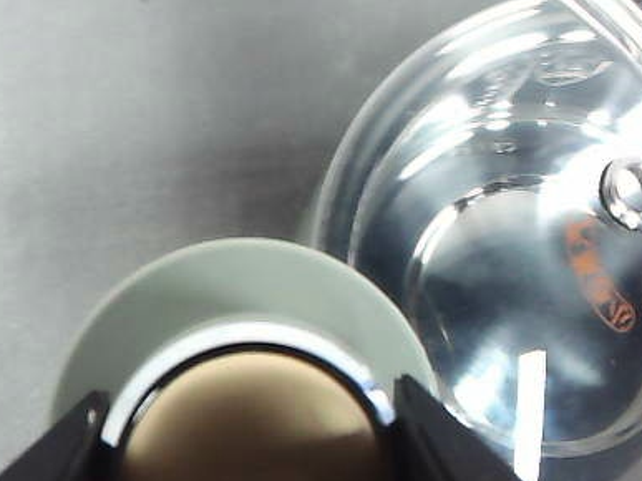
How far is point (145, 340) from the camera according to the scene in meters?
0.106

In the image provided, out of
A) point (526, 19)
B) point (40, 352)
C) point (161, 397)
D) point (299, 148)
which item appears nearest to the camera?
point (161, 397)

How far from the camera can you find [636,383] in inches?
14.56

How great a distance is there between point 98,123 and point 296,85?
11.9 centimetres

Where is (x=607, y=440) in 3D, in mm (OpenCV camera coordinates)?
(134, 94, 369)

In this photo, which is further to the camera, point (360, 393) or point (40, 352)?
point (40, 352)

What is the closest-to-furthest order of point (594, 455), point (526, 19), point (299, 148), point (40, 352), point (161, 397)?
point (161, 397) → point (526, 19) → point (594, 455) → point (40, 352) → point (299, 148)

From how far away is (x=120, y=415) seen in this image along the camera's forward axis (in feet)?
0.287

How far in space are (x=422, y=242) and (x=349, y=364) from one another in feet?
0.957

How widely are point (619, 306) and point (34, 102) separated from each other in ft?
1.107

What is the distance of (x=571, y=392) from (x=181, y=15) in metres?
0.303

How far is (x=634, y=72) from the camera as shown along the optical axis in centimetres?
17.0

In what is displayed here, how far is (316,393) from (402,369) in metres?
0.032

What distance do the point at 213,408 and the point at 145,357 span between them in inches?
0.86

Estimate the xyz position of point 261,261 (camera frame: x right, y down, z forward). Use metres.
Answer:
(-0.009, 0.003, 0.111)

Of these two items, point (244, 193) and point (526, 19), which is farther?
point (244, 193)

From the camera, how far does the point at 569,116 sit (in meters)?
0.357

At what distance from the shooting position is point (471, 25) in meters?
0.308

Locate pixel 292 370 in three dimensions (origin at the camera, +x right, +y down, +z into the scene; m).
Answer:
(-0.003, 0.015, 0.088)

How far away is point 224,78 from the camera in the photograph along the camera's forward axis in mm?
445

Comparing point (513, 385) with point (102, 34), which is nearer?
point (513, 385)

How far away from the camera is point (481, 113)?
13.81 inches

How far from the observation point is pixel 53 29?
44.7cm
